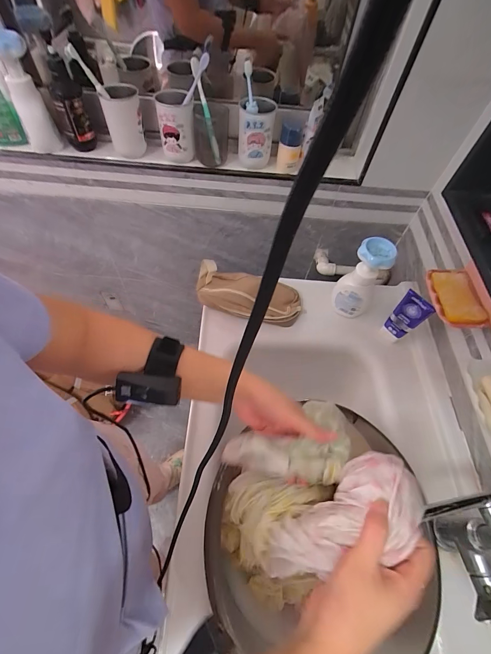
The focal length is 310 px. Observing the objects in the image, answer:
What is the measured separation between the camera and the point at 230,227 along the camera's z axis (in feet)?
2.753

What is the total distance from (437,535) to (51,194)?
1.094 metres

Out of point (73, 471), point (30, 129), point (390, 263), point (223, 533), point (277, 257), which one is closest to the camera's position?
point (277, 257)

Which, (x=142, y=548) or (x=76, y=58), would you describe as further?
(x=76, y=58)

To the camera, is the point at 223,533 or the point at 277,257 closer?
the point at 277,257

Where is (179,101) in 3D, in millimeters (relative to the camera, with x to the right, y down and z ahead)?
(-136, -461, 625)

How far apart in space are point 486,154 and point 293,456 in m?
0.509

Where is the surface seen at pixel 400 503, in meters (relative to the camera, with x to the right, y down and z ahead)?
(0.143, 0.163, 0.282)

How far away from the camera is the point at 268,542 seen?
351 mm

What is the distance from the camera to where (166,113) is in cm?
63.1

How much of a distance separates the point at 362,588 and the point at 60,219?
0.997 metres

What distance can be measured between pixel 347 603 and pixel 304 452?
15.3cm

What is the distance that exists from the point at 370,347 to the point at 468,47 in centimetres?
56.0

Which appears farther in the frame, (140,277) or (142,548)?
(140,277)

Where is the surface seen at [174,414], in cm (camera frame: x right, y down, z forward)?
(-33.6, 41.5, 145.1)

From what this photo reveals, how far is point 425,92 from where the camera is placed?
0.567m

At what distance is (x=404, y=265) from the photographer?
0.805m

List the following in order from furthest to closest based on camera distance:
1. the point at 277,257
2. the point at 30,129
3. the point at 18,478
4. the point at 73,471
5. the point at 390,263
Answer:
the point at 30,129, the point at 390,263, the point at 73,471, the point at 18,478, the point at 277,257

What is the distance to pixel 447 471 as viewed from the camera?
1.818ft

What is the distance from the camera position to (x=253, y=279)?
69.3cm

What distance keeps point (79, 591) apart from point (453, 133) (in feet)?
3.122

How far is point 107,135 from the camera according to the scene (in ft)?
2.333

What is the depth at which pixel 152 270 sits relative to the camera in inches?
39.92
